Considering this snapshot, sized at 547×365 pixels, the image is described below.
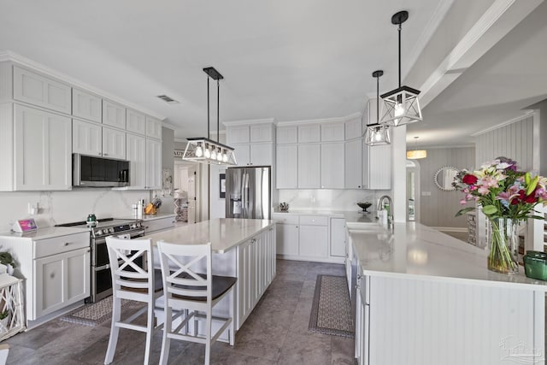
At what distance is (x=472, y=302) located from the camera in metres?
1.24

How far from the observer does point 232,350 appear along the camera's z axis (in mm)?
2023

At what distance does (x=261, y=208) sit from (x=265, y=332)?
2.49 m

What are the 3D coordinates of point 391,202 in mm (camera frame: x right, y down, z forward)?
(1542, 256, 3152)

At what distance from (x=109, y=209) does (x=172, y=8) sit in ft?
10.5

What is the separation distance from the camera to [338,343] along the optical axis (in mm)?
2129

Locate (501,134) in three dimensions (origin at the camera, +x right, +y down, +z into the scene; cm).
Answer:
(466, -98, 495)

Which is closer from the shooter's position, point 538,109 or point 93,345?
point 93,345

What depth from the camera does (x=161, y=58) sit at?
2445mm

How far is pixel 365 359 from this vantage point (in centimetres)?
140

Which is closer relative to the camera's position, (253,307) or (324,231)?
(253,307)

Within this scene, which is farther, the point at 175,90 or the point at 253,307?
the point at 175,90

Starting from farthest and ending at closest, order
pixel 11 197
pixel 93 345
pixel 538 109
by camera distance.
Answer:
pixel 538 109, pixel 11 197, pixel 93 345

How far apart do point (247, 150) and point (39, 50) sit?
3.10m

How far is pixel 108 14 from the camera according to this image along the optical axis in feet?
5.94

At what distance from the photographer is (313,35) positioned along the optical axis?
207 cm

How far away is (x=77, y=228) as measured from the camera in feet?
9.32

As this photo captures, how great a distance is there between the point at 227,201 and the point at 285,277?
1892 millimetres

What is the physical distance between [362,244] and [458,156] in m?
7.11

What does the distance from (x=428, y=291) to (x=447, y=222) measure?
7.47m

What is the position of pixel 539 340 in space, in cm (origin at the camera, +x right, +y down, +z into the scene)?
(130, 77, 118)

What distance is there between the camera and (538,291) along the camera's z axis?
117 centimetres

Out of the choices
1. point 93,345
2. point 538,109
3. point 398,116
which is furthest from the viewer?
point 538,109
